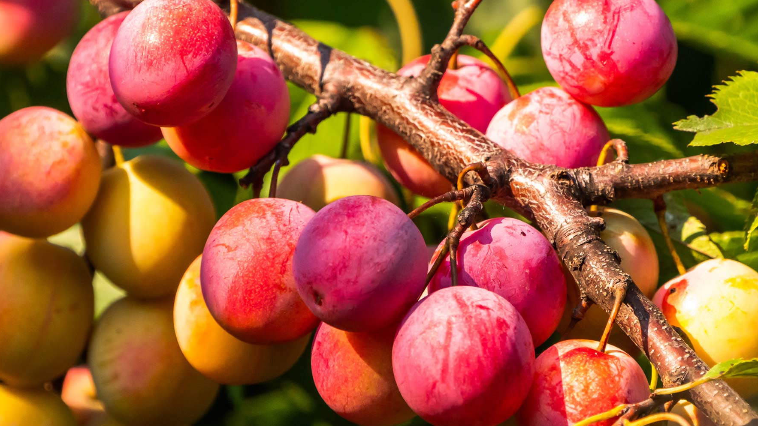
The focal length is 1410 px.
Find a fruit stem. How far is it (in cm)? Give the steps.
Location: (612, 317)
Endpoints: (600, 351), (624, 284)
Apparent size = sqrt((624 - 600)^2 + (351 - 284)^2) = 71 px
True size: about 1.5 cm
Depth = focal length * true size / apparent size = 1410 * 1.5 / 71 = 29.8 cm
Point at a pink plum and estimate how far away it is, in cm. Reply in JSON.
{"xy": [464, 358], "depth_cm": 29.2}
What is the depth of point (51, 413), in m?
0.426
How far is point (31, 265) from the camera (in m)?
0.403
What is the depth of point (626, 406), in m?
0.298
